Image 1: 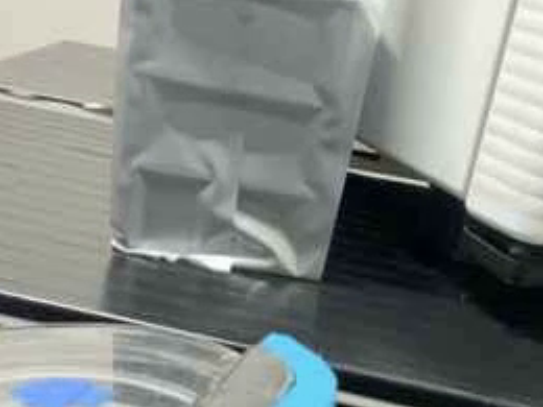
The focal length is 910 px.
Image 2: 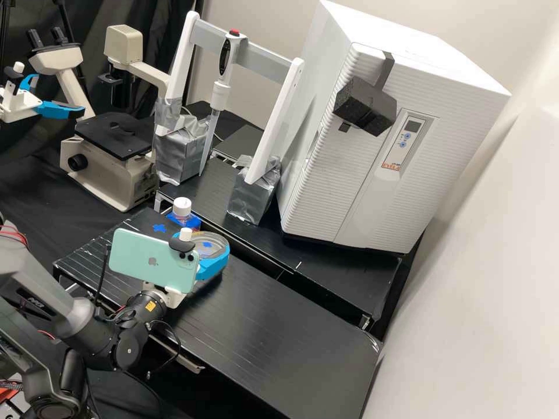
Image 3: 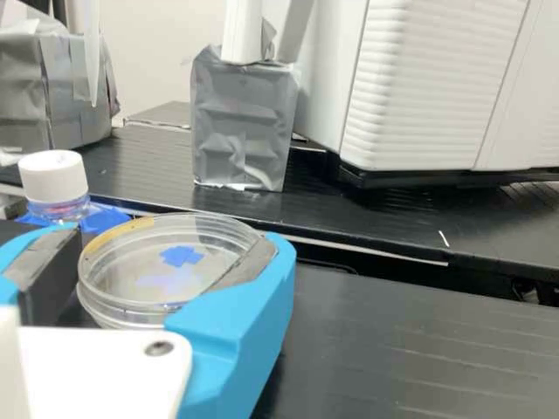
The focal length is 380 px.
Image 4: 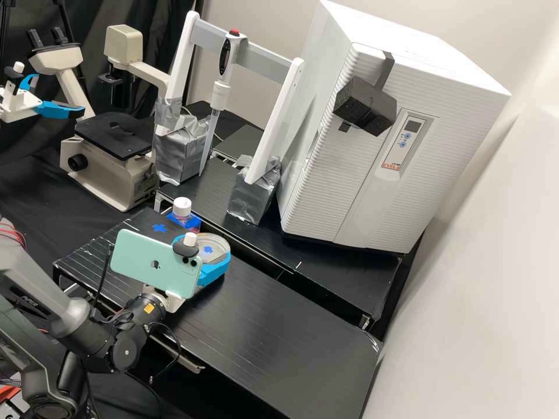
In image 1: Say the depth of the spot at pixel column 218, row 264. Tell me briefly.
The depth is 368 mm.
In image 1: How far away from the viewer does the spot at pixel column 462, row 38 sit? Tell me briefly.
That's 358 mm.
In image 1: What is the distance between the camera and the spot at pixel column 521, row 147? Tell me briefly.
Roughly 324 mm from the viewpoint.
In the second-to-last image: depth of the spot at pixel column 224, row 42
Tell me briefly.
The depth is 311 mm.
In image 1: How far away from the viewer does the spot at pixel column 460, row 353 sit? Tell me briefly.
Maybe 322 mm.
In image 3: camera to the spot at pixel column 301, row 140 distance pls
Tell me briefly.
533 mm from the camera.
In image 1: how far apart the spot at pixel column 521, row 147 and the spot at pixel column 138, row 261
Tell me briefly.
roughly 155 mm
